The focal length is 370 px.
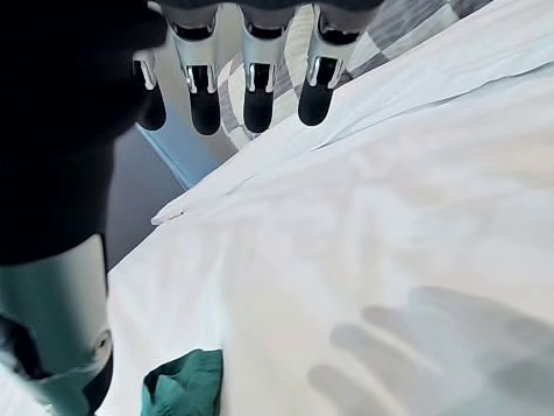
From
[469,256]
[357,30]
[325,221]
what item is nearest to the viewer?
[357,30]

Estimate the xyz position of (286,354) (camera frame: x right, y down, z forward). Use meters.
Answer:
(0.005, 0.080, 0.198)

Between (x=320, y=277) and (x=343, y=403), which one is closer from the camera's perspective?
(x=343, y=403)

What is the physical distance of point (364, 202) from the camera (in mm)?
316

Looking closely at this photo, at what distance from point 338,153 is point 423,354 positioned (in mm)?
370

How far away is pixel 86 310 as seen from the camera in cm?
7.4

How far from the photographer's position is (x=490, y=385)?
128mm

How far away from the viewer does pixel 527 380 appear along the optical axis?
4.85 inches

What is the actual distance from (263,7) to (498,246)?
16.1 cm

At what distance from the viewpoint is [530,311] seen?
145mm

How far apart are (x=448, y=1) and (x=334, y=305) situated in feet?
1.95

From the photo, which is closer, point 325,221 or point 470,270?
point 470,270

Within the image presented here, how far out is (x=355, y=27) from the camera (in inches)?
5.22

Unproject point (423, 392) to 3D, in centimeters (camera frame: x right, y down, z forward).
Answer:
(5.4, 6.8, 13.8)

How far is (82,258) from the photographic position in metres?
0.07

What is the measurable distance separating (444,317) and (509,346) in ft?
0.10

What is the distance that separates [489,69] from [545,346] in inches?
13.87

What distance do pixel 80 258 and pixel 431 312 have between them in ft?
0.50

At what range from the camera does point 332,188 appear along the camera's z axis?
39.1cm

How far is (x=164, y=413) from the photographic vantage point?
165mm

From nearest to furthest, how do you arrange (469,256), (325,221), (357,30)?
(357,30)
(469,256)
(325,221)

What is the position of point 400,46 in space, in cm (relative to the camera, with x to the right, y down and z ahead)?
(21.8, -28.6, 69.3)

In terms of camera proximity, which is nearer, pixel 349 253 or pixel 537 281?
pixel 537 281
